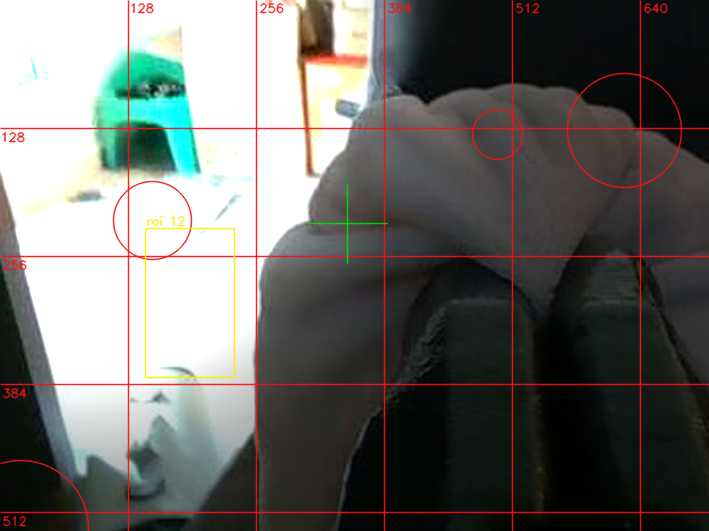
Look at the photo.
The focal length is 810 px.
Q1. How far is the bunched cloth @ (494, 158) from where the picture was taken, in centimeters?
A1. Somewhere near 10.0 centimetres.

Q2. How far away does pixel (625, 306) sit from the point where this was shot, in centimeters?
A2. It's 7.2 centimetres away.

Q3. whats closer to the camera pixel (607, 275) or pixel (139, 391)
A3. Pixel (607, 275), by the look of it.

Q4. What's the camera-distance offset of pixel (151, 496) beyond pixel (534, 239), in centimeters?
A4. Something like 87.2 centimetres.

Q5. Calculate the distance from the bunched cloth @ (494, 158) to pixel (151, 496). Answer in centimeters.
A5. Looks like 93.6 centimetres.

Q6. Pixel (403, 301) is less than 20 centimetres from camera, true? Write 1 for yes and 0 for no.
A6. 1

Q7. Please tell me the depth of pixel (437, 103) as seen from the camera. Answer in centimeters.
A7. Somewhere near 11.0 centimetres.

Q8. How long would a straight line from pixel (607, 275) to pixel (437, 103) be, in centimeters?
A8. Close to 3.9 centimetres.

